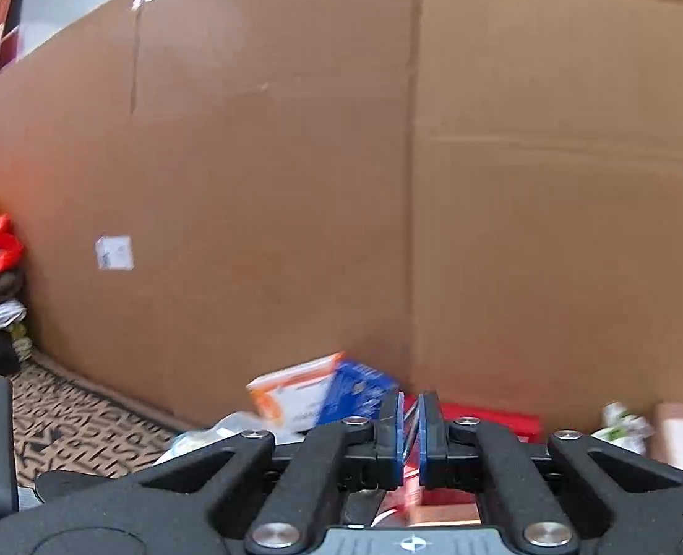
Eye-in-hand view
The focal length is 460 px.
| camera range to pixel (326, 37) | 387 mm |
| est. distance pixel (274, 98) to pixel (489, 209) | 228 mm |
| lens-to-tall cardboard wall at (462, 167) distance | 359 mm |
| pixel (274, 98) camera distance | 420 mm |
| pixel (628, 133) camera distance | 290 mm |
